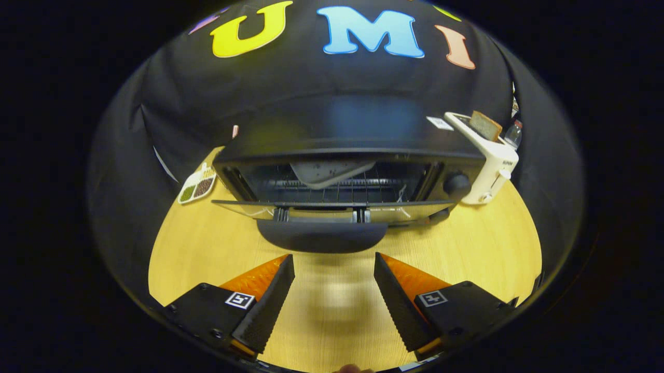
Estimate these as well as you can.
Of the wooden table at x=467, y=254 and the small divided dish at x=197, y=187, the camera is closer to the wooden table.
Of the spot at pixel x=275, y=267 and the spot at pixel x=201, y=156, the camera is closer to the spot at pixel x=275, y=267.
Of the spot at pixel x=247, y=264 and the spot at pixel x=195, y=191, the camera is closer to the spot at pixel x=247, y=264.
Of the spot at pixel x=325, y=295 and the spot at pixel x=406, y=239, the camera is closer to the spot at pixel x=325, y=295.
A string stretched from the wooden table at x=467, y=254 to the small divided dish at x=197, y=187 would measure twenty-six inches.
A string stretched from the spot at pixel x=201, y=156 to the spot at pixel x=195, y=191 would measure eleven inches.
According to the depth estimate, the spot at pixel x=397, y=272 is four inches from the camera.
